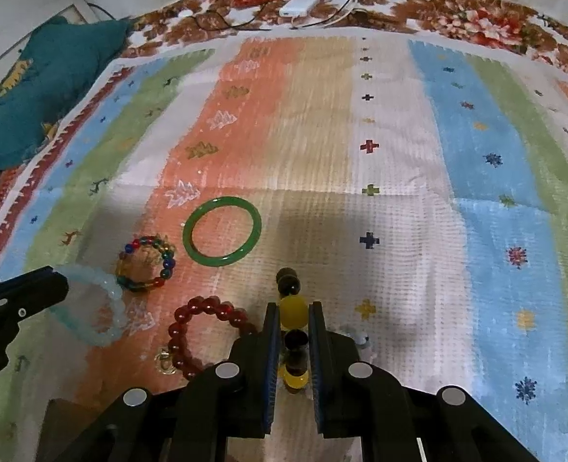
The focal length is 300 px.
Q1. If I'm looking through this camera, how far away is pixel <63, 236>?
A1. 30.4 centimeters

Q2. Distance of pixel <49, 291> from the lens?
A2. 13.5 centimeters

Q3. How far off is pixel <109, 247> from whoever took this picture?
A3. 28.1 centimeters

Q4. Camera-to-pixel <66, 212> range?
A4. 33.0 centimeters

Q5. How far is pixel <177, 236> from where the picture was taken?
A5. 27.6 centimeters

